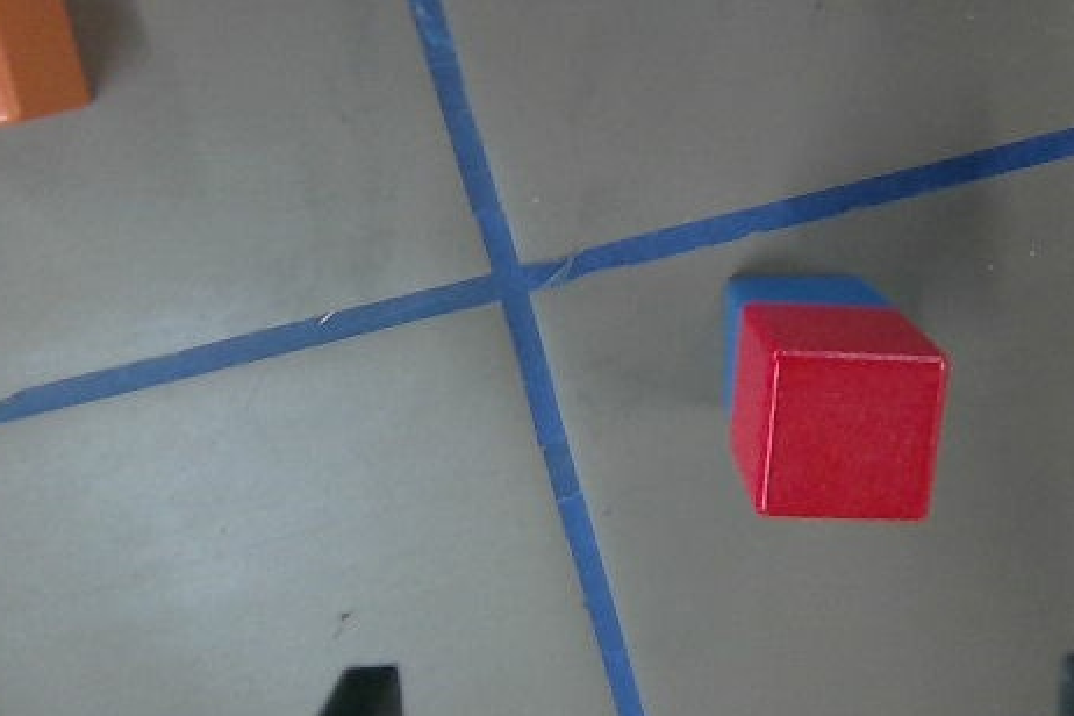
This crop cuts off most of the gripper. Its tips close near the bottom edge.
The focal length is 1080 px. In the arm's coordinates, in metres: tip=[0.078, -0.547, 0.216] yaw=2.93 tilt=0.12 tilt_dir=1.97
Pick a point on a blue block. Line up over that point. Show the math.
Blue block: pixel (745, 289)
Going straight down, the gripper lands at: (636, 330)
Offset right in the image ≈ 0.036 m
Offset up in the image ≈ 0.017 m
Image right, in the arm's axes = (cos(yaw), sin(yaw)) = (cos(2.93), sin(2.93)) = (-0.978, 0.210)
Image up, in the arm's axes = (-sin(yaw), cos(yaw)) = (-0.210, -0.978)
Move = offset right × image right + offset up × image up = 0.036 × (-0.978, 0.210) + 0.017 × (-0.210, -0.978) = (-0.039, -0.009) m
Target = tip + move = (0.078, -0.547) + (-0.039, -0.009) = (0.039, -0.556) m
Distance to move = √((-0.039)² + (-0.009)²) = 0.040 m
Lined up to begin with (within 0.02 m)? 0.040 ≥ 0.02, so no
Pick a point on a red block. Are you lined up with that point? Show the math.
Red block: pixel (838, 394)
Going straight down, the gripper lands at: (636, 330)
Offset right in the image ≈ 0.049 m
Offset up in the image ≈ 0.003 m
Image right, in the arm's axes = (cos(yaw), sin(yaw)) = (cos(2.93), sin(2.93)) = (-0.978, 0.210)
Image up, in the arm's axes = (-sin(yaw), cos(yaw)) = (-0.210, -0.978)
Move = offset right × image right + offset up × image up = 0.049 × (-0.978, 0.210) + 0.003 × (-0.210, -0.978) = (-0.049, 0.007) m
Target = tip + move = (0.078, -0.547) + (-0.049, 0.007) = (0.029, -0.540) m
Distance to move = √((-0.049)² + 0.007²) = 0.049 m
Lined up (within 0.02 m)? 0.049 ≥ 0.02, so no
